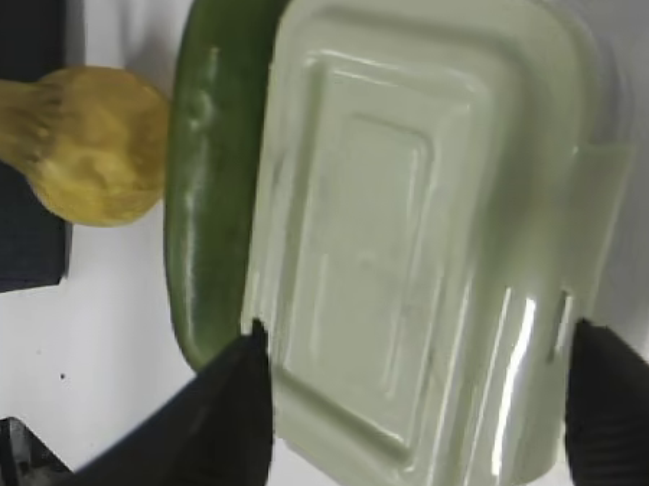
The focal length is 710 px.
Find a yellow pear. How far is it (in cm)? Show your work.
Location: (82, 131)
Edges: (64, 68), (64, 218)
Apparent size = 218 - 68 = 150 px
Actual size ≈ 6.3 cm
Distance = focal length * actual size / apparent size = 710 * 6.3 / 150 = 29.8 cm
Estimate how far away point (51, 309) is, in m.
0.445
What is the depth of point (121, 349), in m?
0.393
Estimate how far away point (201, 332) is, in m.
0.274
